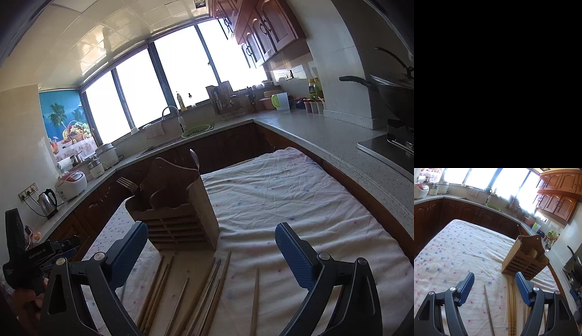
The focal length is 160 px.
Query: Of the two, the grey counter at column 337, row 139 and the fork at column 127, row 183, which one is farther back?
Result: My answer is the grey counter.
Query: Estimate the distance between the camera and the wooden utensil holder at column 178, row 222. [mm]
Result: 261 millimetres from the camera.
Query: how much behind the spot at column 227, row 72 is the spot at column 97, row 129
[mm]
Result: Around 304 millimetres deeper.
